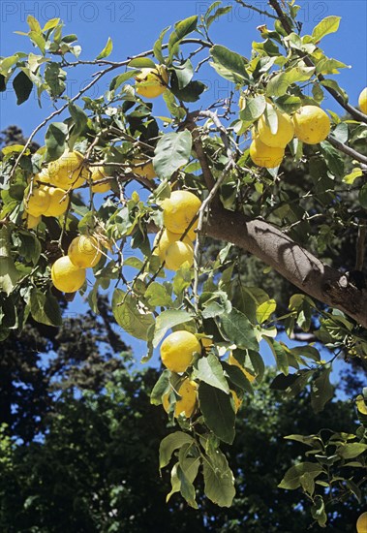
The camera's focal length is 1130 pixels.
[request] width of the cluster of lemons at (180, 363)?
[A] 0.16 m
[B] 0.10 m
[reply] B
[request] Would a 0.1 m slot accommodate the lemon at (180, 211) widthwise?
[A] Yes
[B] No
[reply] A
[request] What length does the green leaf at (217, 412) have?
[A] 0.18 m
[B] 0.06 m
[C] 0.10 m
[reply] C
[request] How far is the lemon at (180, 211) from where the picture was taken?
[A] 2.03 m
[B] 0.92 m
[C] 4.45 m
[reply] A
